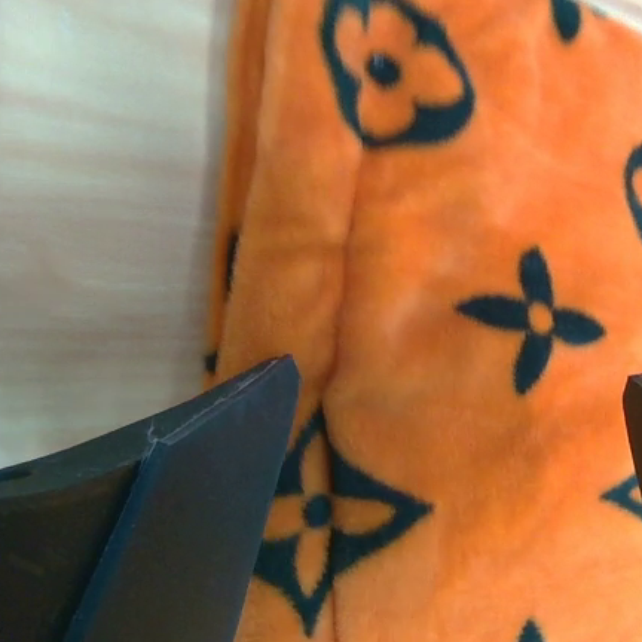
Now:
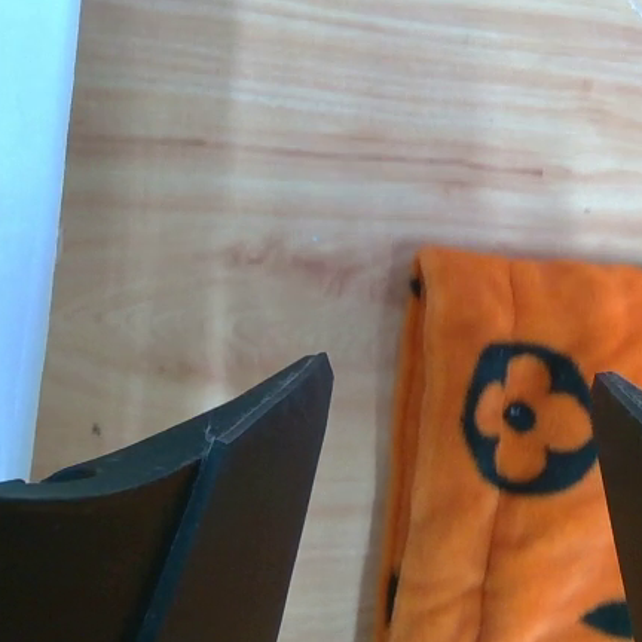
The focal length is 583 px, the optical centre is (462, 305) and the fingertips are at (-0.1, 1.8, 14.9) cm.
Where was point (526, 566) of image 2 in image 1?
[397, 220]
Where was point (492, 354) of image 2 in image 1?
out of view
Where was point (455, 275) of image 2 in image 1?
out of view
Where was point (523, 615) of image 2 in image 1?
[395, 274]
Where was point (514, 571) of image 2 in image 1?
[384, 223]
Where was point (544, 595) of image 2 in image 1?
[417, 260]
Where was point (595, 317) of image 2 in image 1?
out of view
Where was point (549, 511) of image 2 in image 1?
[420, 166]
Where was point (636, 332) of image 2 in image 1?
[502, 10]
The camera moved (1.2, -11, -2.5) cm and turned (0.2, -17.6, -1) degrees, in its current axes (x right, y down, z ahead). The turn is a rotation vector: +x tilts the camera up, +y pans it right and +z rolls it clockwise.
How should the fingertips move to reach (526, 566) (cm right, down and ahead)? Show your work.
Match in image 1: (397, 220)
Lens distortion: small
Without the rotation = (397, 220) rotated by (-0.2, 17.6, 1) degrees = (579, 221)
Disparity in y = 221 - 566 = -345 px
Pixels from centre = 221 - 305 = -84 px
Depth = (focal length * move down - pixels from centre * move ahead) / disparity = (583 * (-11) - (-84) * (-2.5)) / (-345) = (-6413 - 210) / (-345) = -6623 / (-345) = 19.2 cm
Right of the camera = (x - centre x) * depth / focal length = (526 - 462) * 19.2 / 583 = 2.1 cm
Down from the camera = (y - centre y) * depth / focal length = (566 - 305) * 19.2 / 583 = 8.6 cm
From the fingertips = (right, down, depth) - fingertips = (2.1, 8.6, 19.2) - (-0.1, 1.8, 14.9) = (2.2, 6.8, 4.3) cm
Between the fingers? no
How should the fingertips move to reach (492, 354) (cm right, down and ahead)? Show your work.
Match in image 1: out of view, so can't triangulate
Depth: about 19.2 cm
Right of the camera = (x - centre x) * depth / focal length = (492 - 462) * 19.2 / 583 = 1.0 cm
Down from the camera = (y - centre y) * depth / focal length = (354 - 305) * 19.2 / 583 = 1.6 cm
From the fingertips = (right, down, depth) - fingertips = (1.0, 1.6, 19.2) - (-0.1, 1.8, 14.9) = (1.1, -0.2, 4.3) cm
Between the fingers? no
